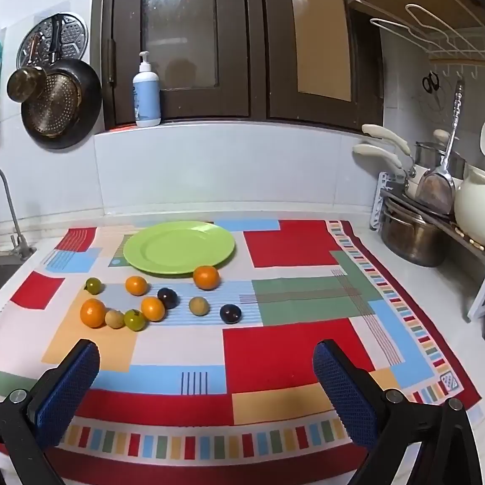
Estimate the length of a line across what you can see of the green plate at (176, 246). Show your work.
Real size ≈ 21.9 cm
Opposite edges: (123, 250), (234, 245)
Apparent size = √((234 - 123)² + (250 - 245)²) = 111 px
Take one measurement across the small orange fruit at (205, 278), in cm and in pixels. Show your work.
Real size ≈ 4.1 cm
Opposite edges: (193, 278), (219, 278)
Apparent size = 219 - 193 = 26 px
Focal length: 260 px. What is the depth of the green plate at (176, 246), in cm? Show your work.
Depth = focal length · real size / apparent size = 260 · 21.9 / 111 = 51.3 cm
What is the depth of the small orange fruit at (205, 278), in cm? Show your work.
Depth = focal length · real size / apparent size = 260 · 4.1 / 26 = 41.0 cm
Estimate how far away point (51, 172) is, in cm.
54.3
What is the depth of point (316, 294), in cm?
39.1
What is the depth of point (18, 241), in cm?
53.0
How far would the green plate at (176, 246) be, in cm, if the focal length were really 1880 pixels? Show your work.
Depth = focal length · real size / apparent size = 1880 · 21.9 / 111 = 370.9 cm
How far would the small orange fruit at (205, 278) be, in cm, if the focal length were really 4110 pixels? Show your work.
Depth = focal length · real size / apparent size = 4110 · 4.1 / 26 = 648.1 cm
